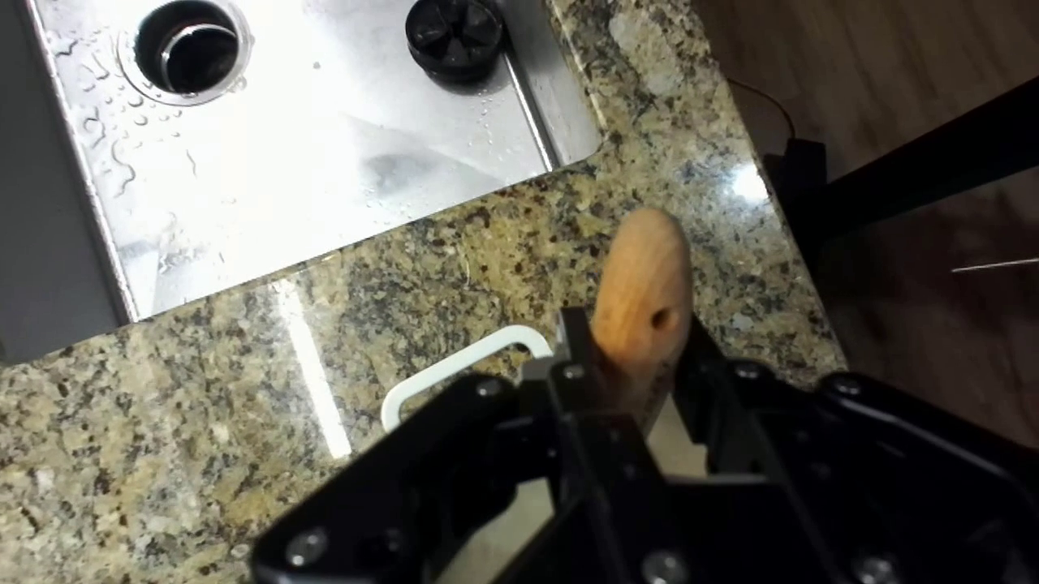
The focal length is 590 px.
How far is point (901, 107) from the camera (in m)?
1.328
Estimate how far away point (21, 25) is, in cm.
51.0
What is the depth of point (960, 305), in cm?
128.0
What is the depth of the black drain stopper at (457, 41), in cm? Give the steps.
Physical span: about 8.1 cm
Edge pixels: (408, 41), (502, 41)
Apparent span = 502 - 408 = 94 px
Distance = focal length * physical span / apparent span = 590 * 8.1 / 94 = 50.8 cm
